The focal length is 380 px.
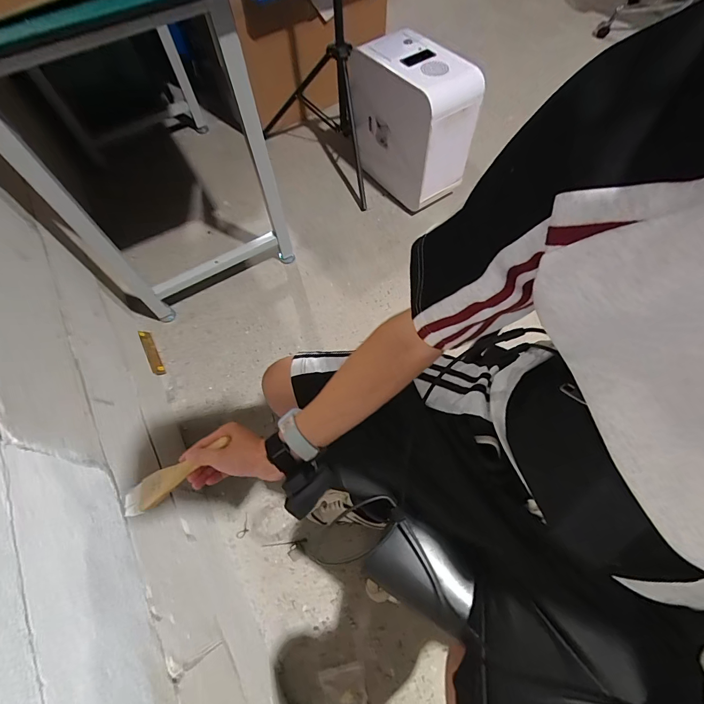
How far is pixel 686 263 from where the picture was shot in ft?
0.54

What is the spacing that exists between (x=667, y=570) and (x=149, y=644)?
0.58 meters

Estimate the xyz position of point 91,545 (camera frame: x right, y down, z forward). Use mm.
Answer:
(-333, 248, 480)

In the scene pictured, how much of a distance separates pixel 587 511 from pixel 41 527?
566 mm

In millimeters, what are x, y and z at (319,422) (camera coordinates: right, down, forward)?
(-38, 83, 440)

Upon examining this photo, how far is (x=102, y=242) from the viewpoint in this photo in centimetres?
94.3

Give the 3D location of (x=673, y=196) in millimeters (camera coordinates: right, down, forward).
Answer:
(148, -72, 173)

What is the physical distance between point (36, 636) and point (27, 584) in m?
0.05

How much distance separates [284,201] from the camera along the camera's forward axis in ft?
4.75

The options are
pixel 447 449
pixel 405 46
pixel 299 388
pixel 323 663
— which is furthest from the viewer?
pixel 405 46

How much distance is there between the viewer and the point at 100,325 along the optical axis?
2.911 ft

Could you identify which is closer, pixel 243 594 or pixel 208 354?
pixel 243 594

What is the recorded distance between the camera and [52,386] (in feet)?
1.89

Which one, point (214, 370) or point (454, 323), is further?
point (214, 370)

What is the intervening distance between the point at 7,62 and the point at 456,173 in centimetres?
117.7

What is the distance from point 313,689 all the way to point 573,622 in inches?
24.23

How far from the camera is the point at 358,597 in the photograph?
823 mm

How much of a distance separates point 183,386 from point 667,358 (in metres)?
1.11

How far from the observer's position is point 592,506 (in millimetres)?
332

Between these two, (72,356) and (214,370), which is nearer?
(72,356)

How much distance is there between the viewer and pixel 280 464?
44.6 cm

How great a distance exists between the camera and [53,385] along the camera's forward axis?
0.58 meters

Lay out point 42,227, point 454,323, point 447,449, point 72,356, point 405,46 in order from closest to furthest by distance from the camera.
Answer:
point 454,323 → point 447,449 → point 72,356 → point 42,227 → point 405,46
